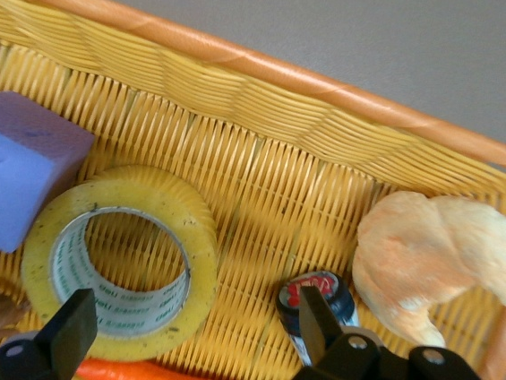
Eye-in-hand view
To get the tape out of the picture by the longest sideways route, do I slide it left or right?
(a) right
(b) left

(a)

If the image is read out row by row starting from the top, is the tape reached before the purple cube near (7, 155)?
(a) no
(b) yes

(a)

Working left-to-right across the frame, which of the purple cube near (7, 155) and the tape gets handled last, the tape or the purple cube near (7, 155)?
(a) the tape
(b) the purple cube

(a)

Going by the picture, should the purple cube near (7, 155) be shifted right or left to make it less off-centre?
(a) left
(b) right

(b)

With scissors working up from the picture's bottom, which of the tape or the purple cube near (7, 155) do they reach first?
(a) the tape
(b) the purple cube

(a)

